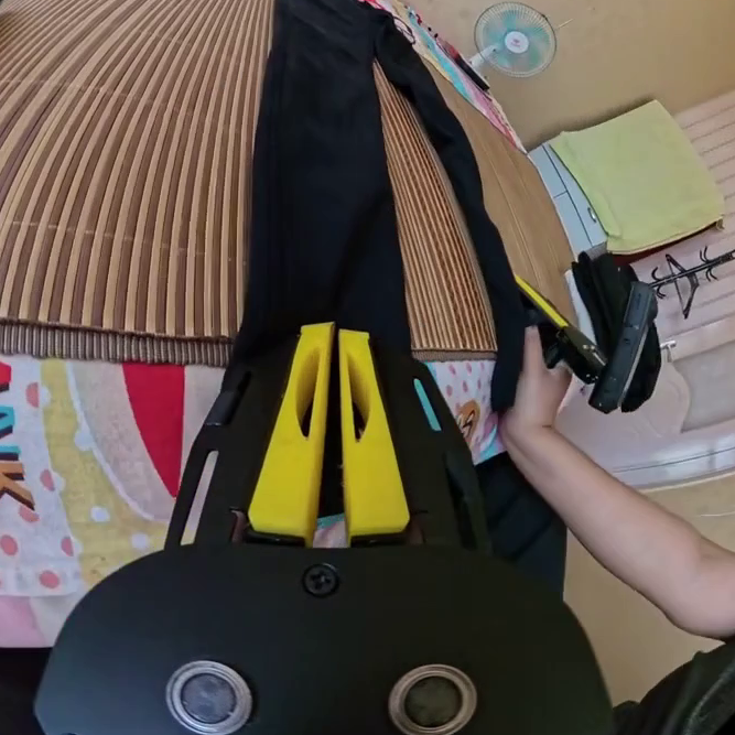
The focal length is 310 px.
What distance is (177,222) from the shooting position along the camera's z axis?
15.5 centimetres

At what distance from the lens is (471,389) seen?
351 mm

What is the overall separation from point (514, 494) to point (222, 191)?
58.6 centimetres

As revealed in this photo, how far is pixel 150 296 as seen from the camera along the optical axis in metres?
0.138

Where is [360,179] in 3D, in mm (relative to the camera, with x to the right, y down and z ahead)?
(-3, -185, 275)

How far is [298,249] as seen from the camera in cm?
22.2

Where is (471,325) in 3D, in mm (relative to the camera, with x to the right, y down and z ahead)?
(130, -50, 377)

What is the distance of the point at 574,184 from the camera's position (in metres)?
1.789

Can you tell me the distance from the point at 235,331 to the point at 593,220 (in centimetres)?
252.4

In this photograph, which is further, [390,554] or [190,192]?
[190,192]

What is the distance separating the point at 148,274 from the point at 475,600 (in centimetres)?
19.2

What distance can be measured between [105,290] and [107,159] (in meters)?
0.095

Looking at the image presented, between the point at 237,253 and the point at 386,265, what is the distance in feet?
0.468

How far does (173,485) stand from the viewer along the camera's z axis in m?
0.144

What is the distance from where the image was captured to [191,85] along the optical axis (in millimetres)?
169

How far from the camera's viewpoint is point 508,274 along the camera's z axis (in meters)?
0.411

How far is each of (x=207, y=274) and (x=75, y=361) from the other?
0.295 feet

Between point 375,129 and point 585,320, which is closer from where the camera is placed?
point 375,129

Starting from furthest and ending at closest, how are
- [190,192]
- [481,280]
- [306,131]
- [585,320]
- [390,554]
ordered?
[585,320]
[481,280]
[306,131]
[190,192]
[390,554]

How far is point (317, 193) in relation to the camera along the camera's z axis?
24.6cm

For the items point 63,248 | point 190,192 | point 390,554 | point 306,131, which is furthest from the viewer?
point 306,131

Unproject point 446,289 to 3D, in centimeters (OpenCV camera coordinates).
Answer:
(9.5, -9.1, 35.9)
